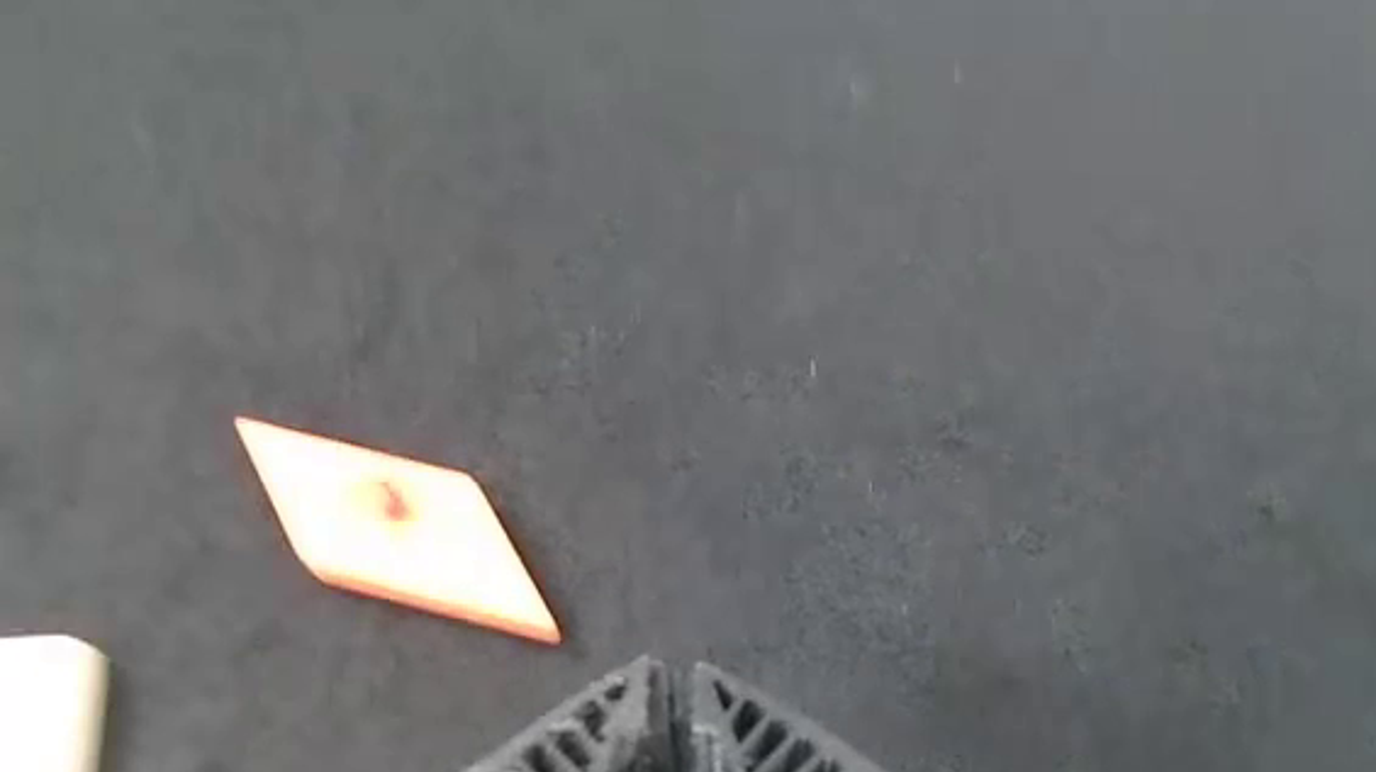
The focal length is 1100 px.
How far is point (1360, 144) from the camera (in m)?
0.278
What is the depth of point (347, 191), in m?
0.257
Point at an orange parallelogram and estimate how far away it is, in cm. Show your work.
Position in the image: (390, 532)
Edge pixels: (380, 598), (415, 462)
Span in pixels = sqrt((415 - 380)^2 + (598 - 462)^2) = 140 px
Actual span: about 2.7 cm
Depth = focal length * actual span / span in pixels = 1100 * 2.7 / 140 = 21.2 cm
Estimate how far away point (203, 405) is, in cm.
22.9
